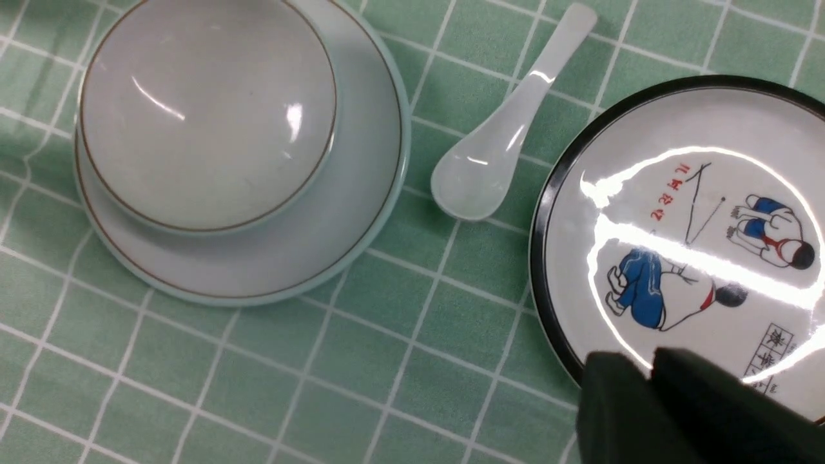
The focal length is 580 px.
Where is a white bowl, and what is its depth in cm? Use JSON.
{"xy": [210, 108], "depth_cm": 29.0}
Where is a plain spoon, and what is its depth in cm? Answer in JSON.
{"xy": [474, 171], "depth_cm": 31.3}
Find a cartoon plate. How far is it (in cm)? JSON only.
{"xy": [677, 239], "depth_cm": 31.3}
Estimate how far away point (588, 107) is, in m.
0.327
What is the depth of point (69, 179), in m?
0.332
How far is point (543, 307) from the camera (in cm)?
30.0
